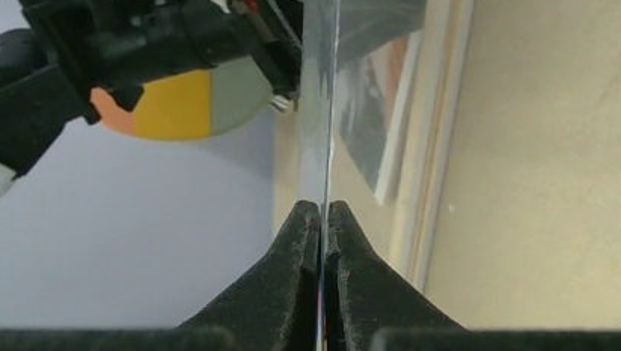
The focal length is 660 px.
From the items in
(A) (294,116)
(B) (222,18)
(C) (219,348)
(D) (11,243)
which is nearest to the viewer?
(C) (219,348)

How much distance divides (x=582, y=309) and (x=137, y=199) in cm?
66.3

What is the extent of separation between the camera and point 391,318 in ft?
0.267

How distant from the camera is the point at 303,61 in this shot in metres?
0.358

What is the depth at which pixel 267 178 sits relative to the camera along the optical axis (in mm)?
894

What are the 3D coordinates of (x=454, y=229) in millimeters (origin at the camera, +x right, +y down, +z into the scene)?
(87, 32, 395)

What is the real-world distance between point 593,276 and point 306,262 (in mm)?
216

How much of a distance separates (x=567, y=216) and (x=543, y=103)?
0.055 m

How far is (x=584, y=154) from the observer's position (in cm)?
28.1

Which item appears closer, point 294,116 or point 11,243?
point 294,116

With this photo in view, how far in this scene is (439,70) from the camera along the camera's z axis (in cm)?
38.9

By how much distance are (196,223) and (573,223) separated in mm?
651

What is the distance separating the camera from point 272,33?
360 mm

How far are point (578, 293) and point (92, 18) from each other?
294 mm

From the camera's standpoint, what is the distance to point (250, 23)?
352mm

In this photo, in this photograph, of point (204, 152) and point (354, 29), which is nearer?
point (354, 29)

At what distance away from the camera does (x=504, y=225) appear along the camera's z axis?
344 millimetres

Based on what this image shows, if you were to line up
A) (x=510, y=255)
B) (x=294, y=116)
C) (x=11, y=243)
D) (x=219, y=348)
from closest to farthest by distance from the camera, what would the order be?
(x=219, y=348) < (x=510, y=255) < (x=294, y=116) < (x=11, y=243)

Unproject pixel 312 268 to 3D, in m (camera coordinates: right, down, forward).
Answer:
(0.000, 0.015, 0.104)

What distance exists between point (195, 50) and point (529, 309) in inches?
9.09

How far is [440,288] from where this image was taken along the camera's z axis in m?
0.416

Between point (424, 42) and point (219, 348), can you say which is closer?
point (219, 348)

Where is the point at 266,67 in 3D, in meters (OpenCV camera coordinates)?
(-0.026, -0.064, 0.383)
